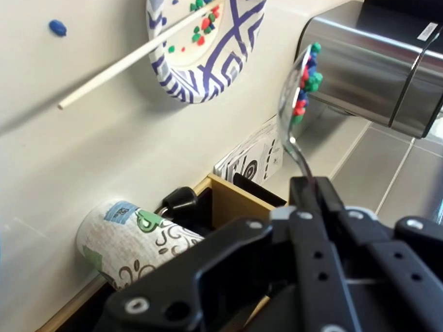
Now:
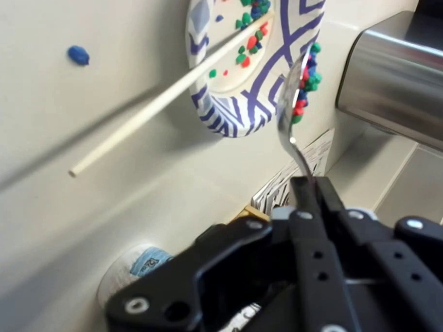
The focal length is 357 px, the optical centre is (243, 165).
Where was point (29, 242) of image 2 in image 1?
[18, 184]
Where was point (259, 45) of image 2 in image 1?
[212, 26]
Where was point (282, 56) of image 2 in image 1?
[233, 36]
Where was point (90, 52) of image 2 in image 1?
[67, 25]
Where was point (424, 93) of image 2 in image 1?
[364, 73]
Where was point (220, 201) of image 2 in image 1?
[184, 166]
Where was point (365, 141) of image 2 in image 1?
[322, 122]
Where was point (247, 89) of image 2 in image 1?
[203, 64]
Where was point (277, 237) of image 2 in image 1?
on the gripper
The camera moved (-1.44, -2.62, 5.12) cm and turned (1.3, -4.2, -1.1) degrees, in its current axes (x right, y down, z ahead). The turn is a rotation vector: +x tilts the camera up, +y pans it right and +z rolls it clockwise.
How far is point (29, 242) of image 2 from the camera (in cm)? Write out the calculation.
In image 1: (18, 184)
Lens distortion: small
With the camera's turn undone = (18, 184) rotated by (-1.3, 4.2, 1.1) degrees = (52, 187)
Parallax in y = 187 - 242 = -55 px
Pixels from centre = 187 - 165 = 22 px
Depth = (focal length * move down - pixels from centre * move ahead) / parallax = (357 * (-2.62) - 22 * 5.12) / (-55) = (-935.34 - 112.64) / (-55) = -1047.98 / (-55) = 19.1 cm
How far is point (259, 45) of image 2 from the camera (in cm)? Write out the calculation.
In image 1: (212, 26)
Lens distortion: small
With the camera's turn undone = (212, 26) rotated by (-1.3, 4.2, 1.1) degrees = (241, 35)
Parallax in x = 241 - 259 = -18 px
Pixels from centre = 241 - 243 = -2 px
Depth = (focal length * move right - pixels from centre * move ahead) / parallax = (357 * (-1.44) - (-2) * 5.12) / (-18) = (-514.08 - (-10.24)) / (-18) = -503.84 / (-18) = 28.0 cm
